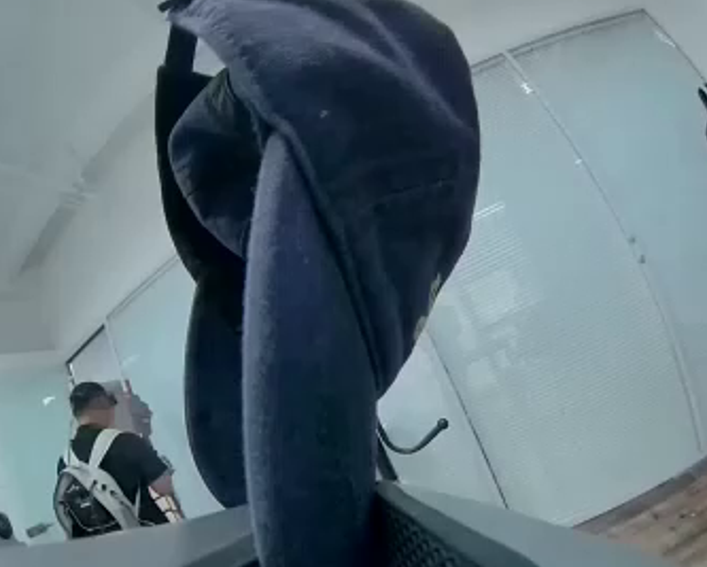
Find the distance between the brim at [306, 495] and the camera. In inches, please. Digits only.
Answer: 3
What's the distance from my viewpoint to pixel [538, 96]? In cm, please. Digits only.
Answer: 133
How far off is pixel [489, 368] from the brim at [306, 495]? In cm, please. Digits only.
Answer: 143
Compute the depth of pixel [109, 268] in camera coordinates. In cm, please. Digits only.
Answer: 212
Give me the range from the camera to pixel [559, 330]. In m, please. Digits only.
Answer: 1.24
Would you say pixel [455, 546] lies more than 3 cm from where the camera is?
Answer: Yes
